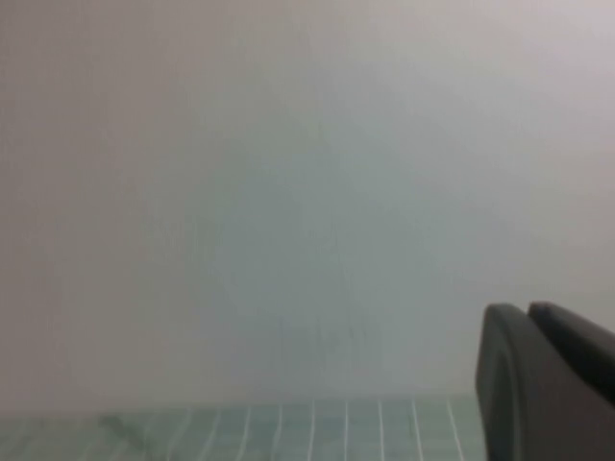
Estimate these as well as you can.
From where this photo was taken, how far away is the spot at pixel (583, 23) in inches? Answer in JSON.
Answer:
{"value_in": 23}
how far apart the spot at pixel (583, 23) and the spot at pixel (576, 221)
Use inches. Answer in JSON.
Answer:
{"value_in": 8}
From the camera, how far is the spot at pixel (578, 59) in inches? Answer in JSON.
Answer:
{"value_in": 24}
